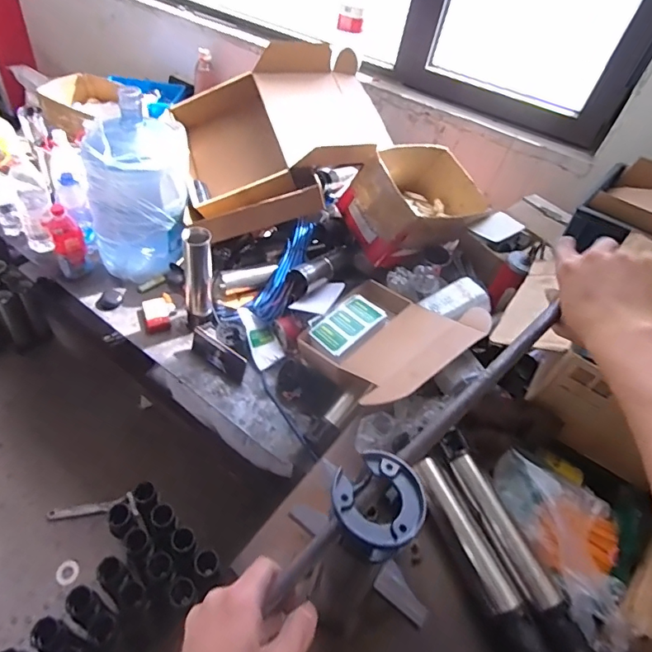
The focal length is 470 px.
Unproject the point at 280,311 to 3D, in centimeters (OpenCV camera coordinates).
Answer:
(-12.3, -4.4, 121.5)

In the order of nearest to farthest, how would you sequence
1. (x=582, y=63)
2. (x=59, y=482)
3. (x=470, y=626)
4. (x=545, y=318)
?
1. (x=545, y=318)
2. (x=470, y=626)
3. (x=582, y=63)
4. (x=59, y=482)

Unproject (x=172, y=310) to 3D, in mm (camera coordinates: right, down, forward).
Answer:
(-424, -47, 1259)

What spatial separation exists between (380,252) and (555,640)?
815 millimetres

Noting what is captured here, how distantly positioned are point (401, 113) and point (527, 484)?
47.65 inches

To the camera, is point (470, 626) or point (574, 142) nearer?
point (470, 626)

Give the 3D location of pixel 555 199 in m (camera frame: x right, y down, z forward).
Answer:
(0.695, -0.398, 1.481)

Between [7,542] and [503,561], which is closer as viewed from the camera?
[503,561]

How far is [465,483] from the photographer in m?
0.894

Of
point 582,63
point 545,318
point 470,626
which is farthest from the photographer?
point 582,63

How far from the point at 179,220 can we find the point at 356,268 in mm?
511

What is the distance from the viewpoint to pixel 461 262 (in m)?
1.269

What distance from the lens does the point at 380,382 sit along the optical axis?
0.947m

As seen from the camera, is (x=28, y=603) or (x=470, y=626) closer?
(x=470, y=626)

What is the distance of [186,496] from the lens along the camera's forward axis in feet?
5.507

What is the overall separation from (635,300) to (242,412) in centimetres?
84.5

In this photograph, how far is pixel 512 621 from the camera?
0.788 m

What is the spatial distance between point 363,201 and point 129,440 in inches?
46.45

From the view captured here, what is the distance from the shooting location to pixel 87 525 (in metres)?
1.490

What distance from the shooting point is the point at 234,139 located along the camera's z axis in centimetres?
143.6

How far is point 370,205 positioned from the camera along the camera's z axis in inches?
48.24

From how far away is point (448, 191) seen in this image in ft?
4.765

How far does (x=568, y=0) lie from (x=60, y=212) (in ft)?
4.969
